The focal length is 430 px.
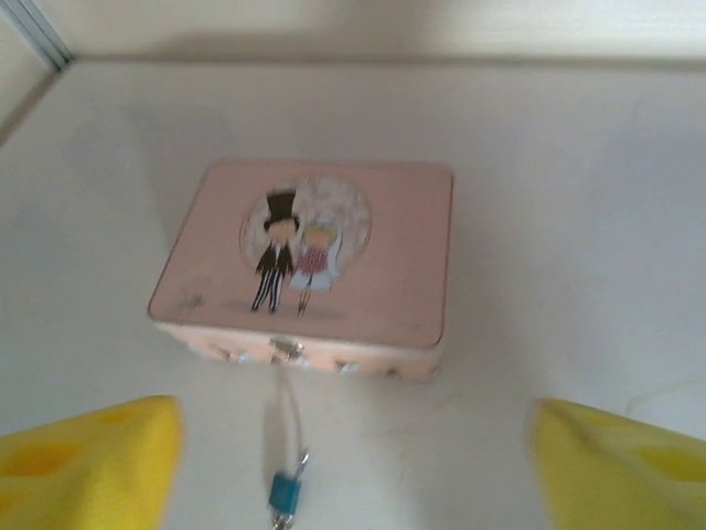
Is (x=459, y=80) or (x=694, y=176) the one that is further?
(x=459, y=80)

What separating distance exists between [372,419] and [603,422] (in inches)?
12.03

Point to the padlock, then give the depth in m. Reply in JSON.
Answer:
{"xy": [284, 491], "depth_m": 0.338}

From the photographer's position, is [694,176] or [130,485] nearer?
[130,485]

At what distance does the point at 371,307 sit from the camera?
1.070 feet

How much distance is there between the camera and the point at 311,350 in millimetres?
344

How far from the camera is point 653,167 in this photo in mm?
456

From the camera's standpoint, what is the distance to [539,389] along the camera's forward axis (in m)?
0.359

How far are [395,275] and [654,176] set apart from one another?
1.058 feet

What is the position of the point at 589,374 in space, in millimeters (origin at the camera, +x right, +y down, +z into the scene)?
(201, 93, 359)

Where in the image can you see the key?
(280, 521)

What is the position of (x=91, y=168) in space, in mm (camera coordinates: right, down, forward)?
(-356, -130, 590)

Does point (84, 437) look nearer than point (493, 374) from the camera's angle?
Yes

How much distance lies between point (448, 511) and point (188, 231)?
1.042 feet

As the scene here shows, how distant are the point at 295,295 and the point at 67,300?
1.001 feet

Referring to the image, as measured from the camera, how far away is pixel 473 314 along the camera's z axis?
0.402 metres

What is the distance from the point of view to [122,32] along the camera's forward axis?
0.716 metres

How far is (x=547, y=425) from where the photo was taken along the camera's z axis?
3.46 inches

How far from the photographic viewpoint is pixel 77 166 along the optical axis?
1.958ft
